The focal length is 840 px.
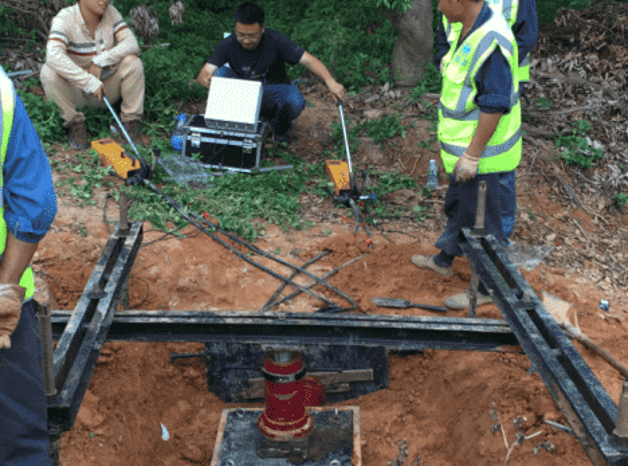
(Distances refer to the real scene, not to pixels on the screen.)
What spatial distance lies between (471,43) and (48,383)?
9.30 feet

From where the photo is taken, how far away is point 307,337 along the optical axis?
3957 millimetres

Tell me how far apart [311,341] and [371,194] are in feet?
7.91

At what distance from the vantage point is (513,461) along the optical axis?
4.06 meters

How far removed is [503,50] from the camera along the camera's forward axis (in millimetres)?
4456

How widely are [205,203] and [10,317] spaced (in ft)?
11.9

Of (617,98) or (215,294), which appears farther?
(617,98)

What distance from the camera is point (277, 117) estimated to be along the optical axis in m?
7.10

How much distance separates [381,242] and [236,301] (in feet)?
3.93

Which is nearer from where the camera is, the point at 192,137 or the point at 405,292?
the point at 405,292

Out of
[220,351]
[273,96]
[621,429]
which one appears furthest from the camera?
[273,96]

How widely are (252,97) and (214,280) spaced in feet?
6.10

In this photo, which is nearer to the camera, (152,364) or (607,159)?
(152,364)

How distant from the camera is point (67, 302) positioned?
494 centimetres

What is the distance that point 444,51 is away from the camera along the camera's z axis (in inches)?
202

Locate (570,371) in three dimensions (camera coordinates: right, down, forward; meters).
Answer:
(1.03, 0.56, 3.45)

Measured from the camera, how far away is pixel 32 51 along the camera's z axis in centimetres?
776

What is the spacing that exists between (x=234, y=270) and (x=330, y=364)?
3.01 ft

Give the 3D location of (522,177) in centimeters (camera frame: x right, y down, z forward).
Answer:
(161, -42, 670)

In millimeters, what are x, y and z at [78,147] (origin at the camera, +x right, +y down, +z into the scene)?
(-1929, -704, 6734)

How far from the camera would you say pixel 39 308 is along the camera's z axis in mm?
2763

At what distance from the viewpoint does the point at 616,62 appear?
26.1 feet

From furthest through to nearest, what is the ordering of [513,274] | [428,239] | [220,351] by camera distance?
[428,239] > [220,351] > [513,274]
